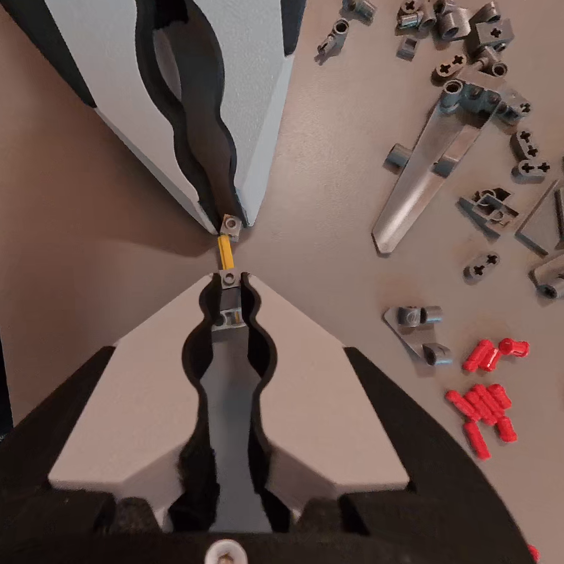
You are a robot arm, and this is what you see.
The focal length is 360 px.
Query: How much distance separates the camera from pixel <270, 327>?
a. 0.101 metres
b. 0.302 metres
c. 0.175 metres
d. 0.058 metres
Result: a
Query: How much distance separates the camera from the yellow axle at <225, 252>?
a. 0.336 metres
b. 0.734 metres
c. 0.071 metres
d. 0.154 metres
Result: d
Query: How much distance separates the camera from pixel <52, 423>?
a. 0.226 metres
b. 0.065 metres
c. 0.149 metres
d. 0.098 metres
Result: b
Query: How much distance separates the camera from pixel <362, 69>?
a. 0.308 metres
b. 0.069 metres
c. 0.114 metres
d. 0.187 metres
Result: d
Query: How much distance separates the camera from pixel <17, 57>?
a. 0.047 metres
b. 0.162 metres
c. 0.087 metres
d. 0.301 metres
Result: b
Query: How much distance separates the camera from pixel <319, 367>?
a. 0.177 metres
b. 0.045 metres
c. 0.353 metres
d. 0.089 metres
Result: d
